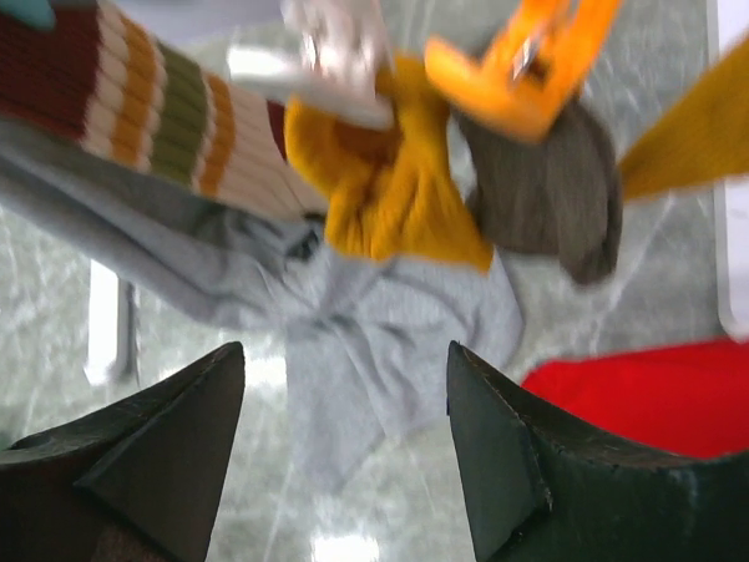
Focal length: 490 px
In a mirrored copy of this image, which would be further right, the orange clip or the striped sock @ (115, 86)? Answer: the striped sock
If a robot mixed up left and right and fetched what it thought was the right one of the orange clip and the striped sock @ (115, 86) in this image, which would it bring, the orange clip or the striped sock @ (115, 86)? Answer: the striped sock
Would the striped sock @ (115, 86) need a longer hook than the orange clip to pull it in to the camera? Answer: yes
